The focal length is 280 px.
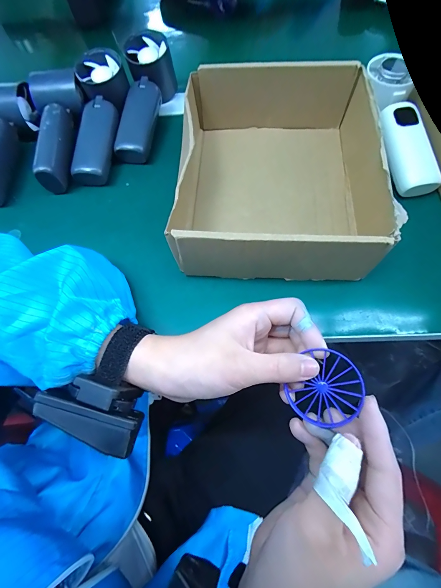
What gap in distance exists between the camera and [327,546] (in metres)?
0.15

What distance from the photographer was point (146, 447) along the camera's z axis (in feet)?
1.28

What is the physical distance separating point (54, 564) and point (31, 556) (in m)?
0.01

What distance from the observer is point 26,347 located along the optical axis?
209 mm

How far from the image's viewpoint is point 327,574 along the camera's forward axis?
0.15m

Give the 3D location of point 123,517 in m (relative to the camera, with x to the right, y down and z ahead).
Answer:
(-0.102, 0.235, 0.298)

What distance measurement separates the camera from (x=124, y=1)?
1.833 feet

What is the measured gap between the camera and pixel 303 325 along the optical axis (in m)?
0.20

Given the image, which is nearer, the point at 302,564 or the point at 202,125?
the point at 302,564

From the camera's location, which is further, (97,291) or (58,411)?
(97,291)

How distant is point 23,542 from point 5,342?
12.5 cm

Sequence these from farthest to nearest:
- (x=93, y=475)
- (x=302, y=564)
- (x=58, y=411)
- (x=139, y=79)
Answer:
(x=139, y=79)
(x=93, y=475)
(x=58, y=411)
(x=302, y=564)

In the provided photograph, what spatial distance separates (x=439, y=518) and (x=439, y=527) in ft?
0.06

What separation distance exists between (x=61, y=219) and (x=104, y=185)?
0.06 meters

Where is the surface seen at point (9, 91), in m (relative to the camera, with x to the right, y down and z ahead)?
(-0.243, -0.234, 0.327)

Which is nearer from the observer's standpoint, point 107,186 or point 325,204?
point 325,204

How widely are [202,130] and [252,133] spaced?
62mm

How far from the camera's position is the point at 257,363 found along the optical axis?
0.601ft

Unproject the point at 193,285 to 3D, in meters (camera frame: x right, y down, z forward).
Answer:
(-0.026, -0.008, 0.276)

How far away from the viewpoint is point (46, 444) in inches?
14.76

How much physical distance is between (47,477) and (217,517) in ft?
0.64

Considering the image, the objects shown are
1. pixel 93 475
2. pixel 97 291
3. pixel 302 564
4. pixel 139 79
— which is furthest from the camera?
pixel 139 79

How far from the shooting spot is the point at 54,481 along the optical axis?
0.29 metres
